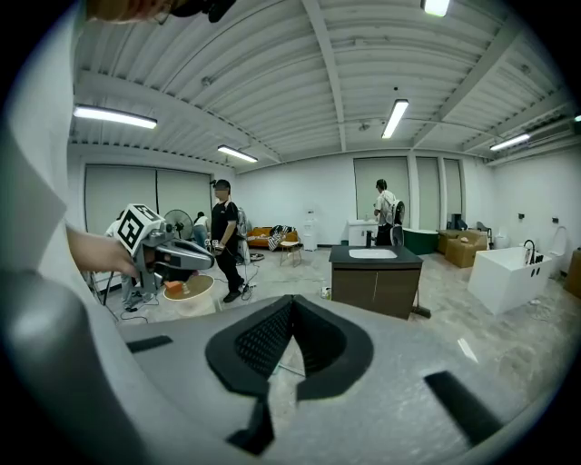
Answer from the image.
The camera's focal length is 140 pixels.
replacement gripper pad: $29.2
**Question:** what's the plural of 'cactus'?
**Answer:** cacti or cactuses

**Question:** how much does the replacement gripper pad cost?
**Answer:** $29.2

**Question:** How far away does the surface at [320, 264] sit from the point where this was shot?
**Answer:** approx. 2.91m

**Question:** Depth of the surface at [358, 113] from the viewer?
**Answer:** approx. 1.90m

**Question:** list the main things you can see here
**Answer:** black gripper jaws, people, dark cabinet, white tub, cardboard boxes, fan, ceiling lights

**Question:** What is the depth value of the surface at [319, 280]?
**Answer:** approx. 2.27m

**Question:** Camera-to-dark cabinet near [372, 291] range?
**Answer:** approx. 1.06m

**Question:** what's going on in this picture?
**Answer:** a gripper camera looks out over a white room where a few people are standing around, with a hand holding another marker-tagged device on the left.

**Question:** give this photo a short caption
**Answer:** gripper's view of a bright white workspace

